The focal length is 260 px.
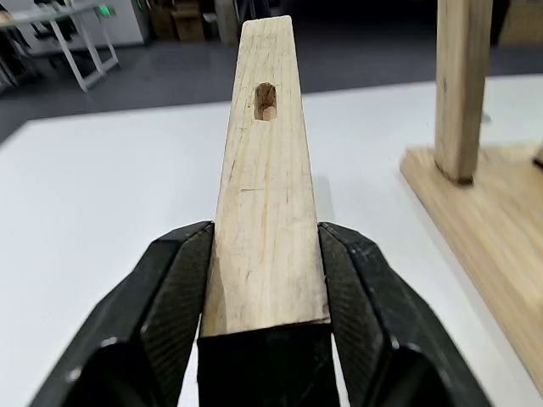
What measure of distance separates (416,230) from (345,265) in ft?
0.623

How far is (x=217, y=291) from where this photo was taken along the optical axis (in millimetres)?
85

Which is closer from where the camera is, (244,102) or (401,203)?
(244,102)

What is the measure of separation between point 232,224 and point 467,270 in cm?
19.2

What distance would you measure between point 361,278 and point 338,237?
2.0 cm

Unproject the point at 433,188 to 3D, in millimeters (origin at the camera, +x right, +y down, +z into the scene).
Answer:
(153, -27, 242)

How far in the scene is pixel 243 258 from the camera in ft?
0.297

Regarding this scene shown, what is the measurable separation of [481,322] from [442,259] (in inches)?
2.03

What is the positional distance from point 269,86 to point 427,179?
0.192 m

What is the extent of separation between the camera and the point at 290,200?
10.4 cm

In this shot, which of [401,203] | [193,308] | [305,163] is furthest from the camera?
[401,203]

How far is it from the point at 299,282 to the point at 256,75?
4.84 inches

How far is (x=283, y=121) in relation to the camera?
130 millimetres

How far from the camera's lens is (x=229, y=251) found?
93 mm

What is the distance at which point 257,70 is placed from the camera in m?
0.151

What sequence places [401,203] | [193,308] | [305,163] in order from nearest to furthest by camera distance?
1. [193,308]
2. [305,163]
3. [401,203]

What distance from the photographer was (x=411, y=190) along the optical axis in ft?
0.885

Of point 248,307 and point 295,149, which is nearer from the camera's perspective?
point 248,307

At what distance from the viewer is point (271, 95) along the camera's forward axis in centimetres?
14.5

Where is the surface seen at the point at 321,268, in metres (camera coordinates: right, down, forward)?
(0.017, 0.017, 0.087)

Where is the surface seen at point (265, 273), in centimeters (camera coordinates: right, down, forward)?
(-0.2, 1.9, 8.7)

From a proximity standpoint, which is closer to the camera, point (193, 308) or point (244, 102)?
point (193, 308)

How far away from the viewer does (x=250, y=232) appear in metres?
0.097
